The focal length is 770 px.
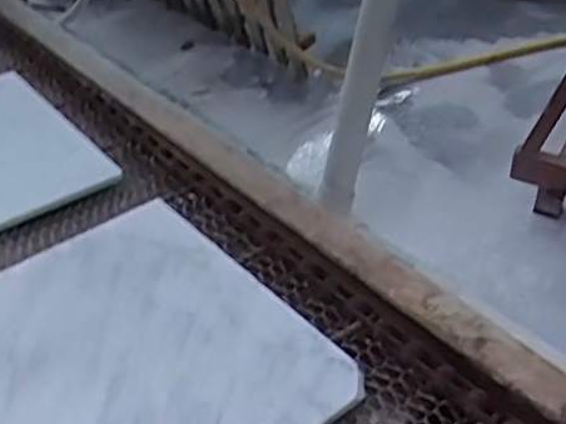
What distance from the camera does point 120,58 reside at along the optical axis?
250.3cm

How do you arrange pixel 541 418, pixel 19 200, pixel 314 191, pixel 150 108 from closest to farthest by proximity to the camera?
1. pixel 541 418
2. pixel 19 200
3. pixel 150 108
4. pixel 314 191

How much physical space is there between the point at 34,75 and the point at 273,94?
1.42m

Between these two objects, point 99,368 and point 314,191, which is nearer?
point 99,368

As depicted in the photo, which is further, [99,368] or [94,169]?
[94,169]

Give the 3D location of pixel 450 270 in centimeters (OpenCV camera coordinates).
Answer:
(36.1, 12.5, 172.1)

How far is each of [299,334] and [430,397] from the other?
110mm

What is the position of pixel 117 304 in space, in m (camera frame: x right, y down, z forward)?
(-0.143, 0.080, 0.661)

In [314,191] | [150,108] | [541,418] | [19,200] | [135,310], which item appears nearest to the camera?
[541,418]

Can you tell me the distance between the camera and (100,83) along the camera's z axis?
990 mm

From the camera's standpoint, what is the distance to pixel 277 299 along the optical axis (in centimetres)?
67.2

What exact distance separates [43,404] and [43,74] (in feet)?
1.80

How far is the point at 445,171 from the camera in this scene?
2013 millimetres

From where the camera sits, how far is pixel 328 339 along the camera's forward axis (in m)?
0.64

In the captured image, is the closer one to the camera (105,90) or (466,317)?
(466,317)

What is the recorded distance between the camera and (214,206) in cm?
78.3

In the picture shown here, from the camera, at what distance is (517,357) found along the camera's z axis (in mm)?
639

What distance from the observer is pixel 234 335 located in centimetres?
63.5

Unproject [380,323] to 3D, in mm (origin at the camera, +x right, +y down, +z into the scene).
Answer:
(80, 92, 663)

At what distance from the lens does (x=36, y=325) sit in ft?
2.10

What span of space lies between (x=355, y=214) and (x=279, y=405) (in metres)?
1.28

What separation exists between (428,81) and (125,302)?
1.94m

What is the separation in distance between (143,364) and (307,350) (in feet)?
0.43
